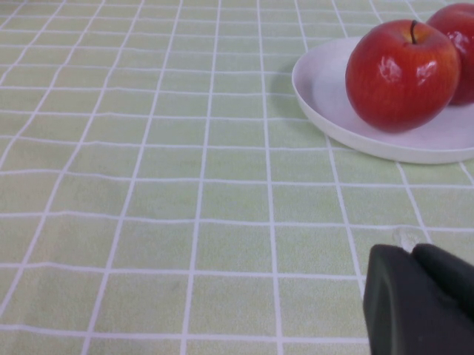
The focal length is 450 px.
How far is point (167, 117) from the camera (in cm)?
38.1
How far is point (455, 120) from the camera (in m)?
0.372
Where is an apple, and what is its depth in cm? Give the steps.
Location: (404, 66)
Endpoints: (356, 46), (446, 105)
Size in pixels = √((446 − 356)² + (105 − 46)²) = 108 px
Actual size ≈ 7.7 cm
Depth = focal length × actual size ÷ size in pixels = 450 × 7.7 ÷ 108 = 32.1 cm
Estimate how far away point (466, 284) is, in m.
0.088
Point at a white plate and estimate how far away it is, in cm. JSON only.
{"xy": [443, 140], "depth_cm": 35.2}
